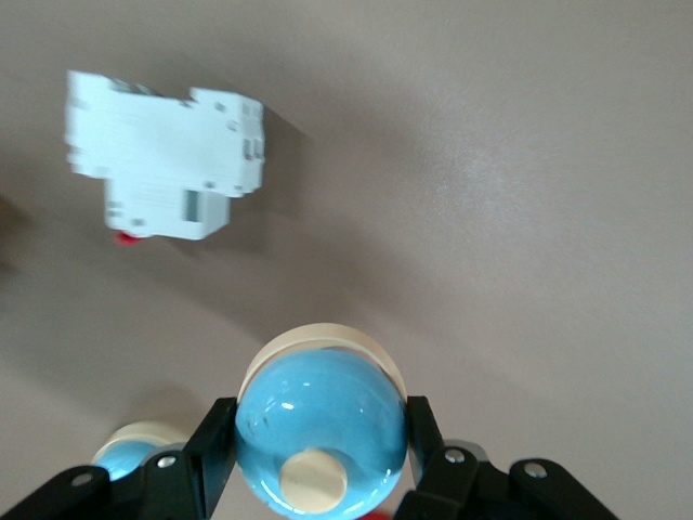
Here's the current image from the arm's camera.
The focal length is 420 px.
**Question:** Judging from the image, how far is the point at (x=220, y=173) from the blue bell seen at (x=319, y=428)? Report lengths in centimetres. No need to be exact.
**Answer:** 12

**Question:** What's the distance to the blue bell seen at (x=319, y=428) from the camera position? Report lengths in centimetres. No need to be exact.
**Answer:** 12

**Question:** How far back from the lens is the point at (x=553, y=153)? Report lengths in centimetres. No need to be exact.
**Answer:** 21

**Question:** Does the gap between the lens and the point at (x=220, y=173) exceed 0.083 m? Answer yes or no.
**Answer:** yes

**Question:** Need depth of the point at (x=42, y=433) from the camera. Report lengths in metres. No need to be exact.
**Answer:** 0.27

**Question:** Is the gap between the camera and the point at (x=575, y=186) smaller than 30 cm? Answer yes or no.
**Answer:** yes

